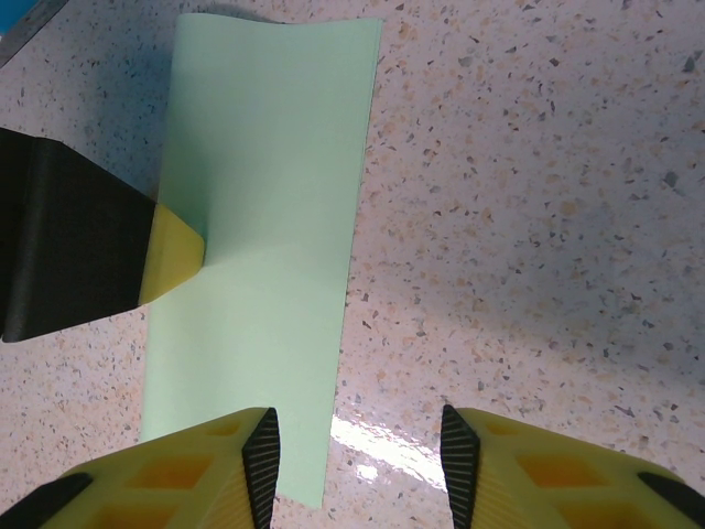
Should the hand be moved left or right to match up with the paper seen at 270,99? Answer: Hmm, left.
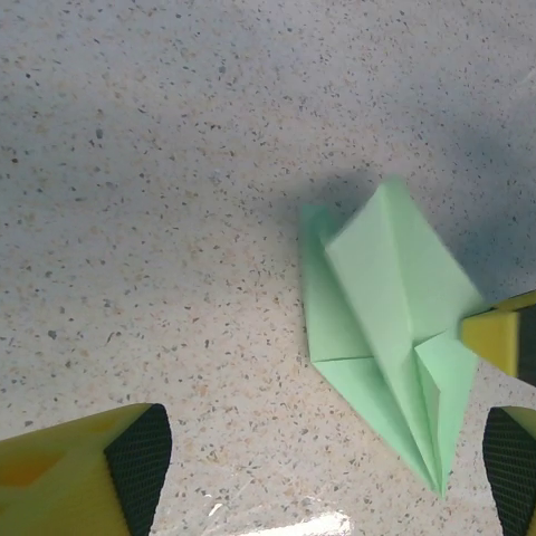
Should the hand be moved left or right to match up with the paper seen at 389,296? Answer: Hmm, right.
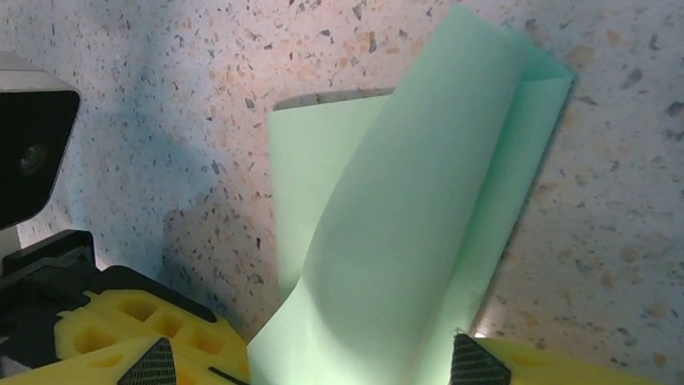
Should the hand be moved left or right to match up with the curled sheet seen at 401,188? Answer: Hmm, right.
